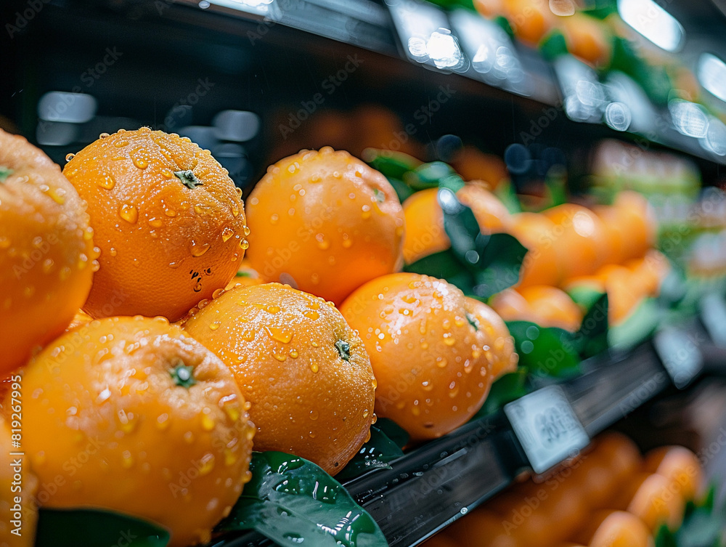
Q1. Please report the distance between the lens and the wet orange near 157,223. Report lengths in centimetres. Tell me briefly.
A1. The wet orange near 157,223 sits 36 cm from the camera.

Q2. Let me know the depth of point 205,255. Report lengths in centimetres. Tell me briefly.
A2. The range from the camera to point 205,255 is 37 cm.

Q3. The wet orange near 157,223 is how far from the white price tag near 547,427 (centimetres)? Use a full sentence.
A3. The white price tag near 547,427 and the wet orange near 157,223 are 26 cm apart.

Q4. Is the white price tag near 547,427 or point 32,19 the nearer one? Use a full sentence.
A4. Of the white price tag near 547,427 and point 32,19, the lower depth value goes to point 32,19.

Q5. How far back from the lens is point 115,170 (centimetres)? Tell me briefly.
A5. The z-distance from the camera to point 115,170 is 36 cm.

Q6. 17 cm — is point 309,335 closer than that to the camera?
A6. no

